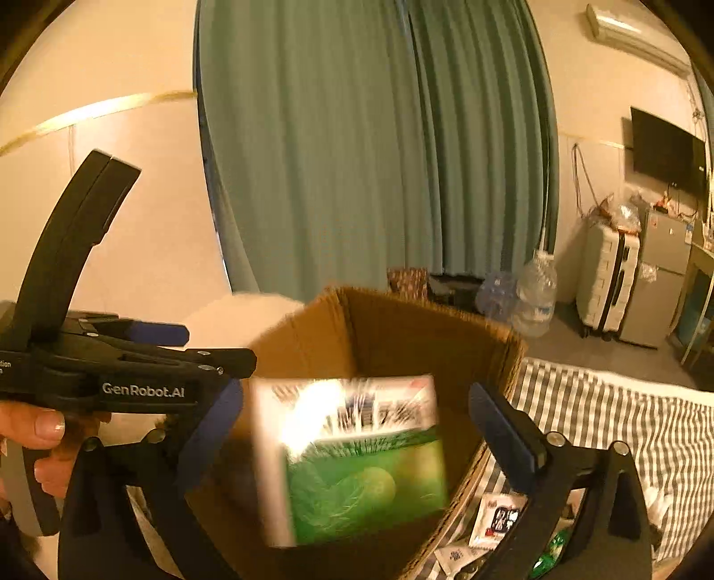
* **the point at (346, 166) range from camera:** 1.016 m.
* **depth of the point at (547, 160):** 1.249 m.
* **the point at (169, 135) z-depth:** 0.422 m.
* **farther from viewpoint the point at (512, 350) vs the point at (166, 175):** The point at (166, 175).
